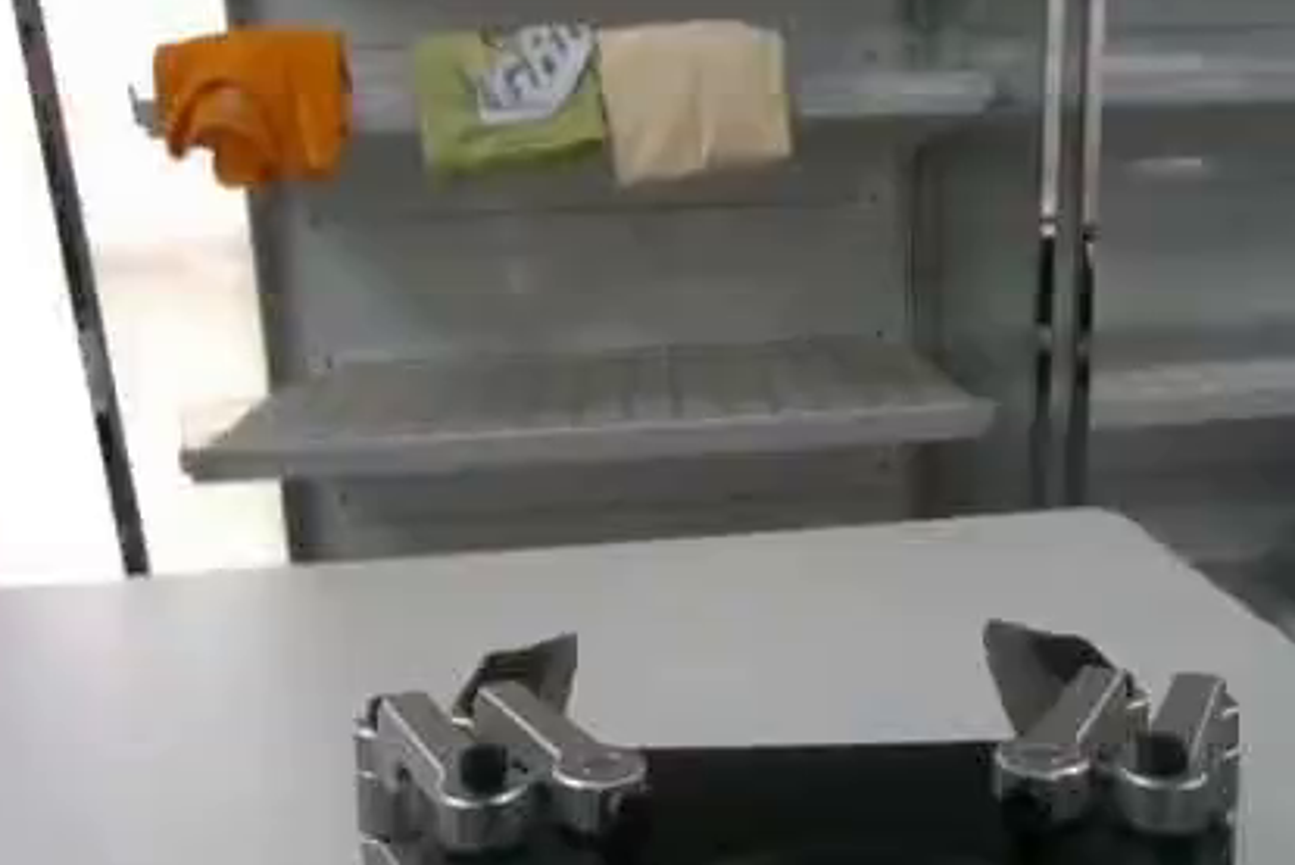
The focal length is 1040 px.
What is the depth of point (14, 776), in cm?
41.1
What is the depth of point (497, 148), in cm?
105.9
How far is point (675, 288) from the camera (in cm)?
150.2
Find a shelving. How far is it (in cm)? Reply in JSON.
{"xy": [809, 391], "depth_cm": 126.8}
